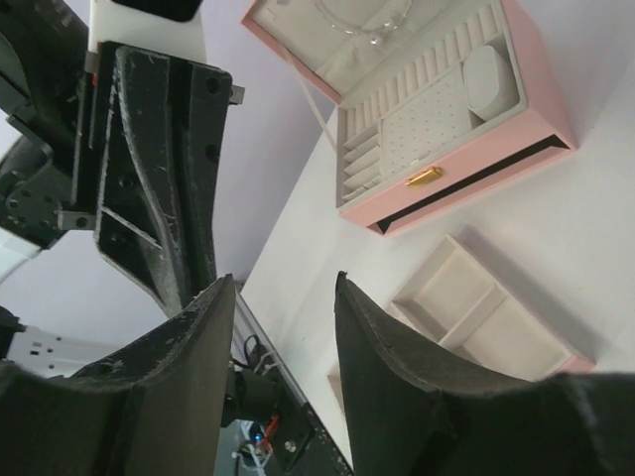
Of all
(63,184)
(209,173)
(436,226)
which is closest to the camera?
(209,173)

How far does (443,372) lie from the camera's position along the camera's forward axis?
0.239 ft

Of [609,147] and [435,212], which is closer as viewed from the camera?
[609,147]

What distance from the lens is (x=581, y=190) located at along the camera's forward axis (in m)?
0.378

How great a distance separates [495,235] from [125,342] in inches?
27.38

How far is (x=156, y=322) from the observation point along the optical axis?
819mm

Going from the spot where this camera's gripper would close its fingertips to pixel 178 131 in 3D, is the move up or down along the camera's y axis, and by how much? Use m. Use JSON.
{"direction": "up", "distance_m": 0.067}

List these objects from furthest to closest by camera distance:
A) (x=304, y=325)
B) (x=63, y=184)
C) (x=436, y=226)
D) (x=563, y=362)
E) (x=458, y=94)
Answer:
(x=304, y=325)
(x=436, y=226)
(x=458, y=94)
(x=563, y=362)
(x=63, y=184)

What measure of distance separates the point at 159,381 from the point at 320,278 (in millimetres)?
562

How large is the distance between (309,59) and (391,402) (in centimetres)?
54.6

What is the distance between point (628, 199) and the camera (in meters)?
0.347

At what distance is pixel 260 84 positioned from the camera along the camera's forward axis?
74.2cm

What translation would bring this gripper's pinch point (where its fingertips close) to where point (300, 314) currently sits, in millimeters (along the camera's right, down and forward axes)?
(-15, 97, 486)

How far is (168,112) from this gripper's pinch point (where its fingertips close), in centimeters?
10.2

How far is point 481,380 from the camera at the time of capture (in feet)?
0.220

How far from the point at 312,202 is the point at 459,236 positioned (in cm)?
30.5

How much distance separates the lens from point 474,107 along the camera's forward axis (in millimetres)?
388

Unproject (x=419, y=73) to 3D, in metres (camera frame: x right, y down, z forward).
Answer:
(0.114, -0.186, 0.492)

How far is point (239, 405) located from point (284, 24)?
1.581ft

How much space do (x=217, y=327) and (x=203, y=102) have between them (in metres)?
0.131

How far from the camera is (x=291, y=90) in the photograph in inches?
30.33

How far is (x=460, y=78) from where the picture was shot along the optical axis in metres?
0.426

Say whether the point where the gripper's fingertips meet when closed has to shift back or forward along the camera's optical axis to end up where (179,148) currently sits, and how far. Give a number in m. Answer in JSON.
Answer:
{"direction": "forward", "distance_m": 0.044}

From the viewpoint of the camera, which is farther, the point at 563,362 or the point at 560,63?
the point at 560,63

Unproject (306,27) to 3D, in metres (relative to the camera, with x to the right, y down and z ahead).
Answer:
(-0.015, -0.256, 0.517)

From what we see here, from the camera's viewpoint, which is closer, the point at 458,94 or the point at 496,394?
the point at 496,394

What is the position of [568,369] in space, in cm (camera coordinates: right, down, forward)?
(18.1, 9.5, 32.0)
